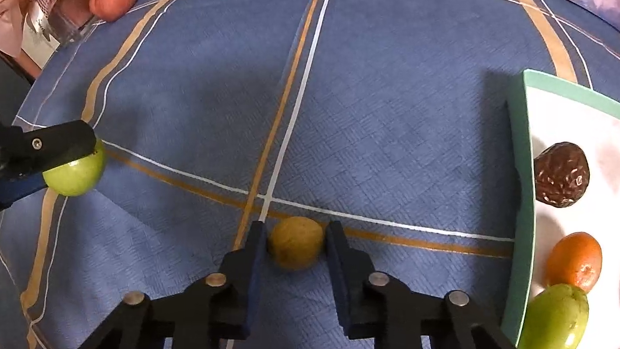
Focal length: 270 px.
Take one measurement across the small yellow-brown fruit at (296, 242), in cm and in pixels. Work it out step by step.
Real size ≈ 2.4 cm
Edge pixels: (296, 216), (296, 270)
Apparent size = 270 - 216 = 54 px
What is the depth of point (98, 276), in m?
0.141
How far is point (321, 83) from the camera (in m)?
0.161
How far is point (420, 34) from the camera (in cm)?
15.9
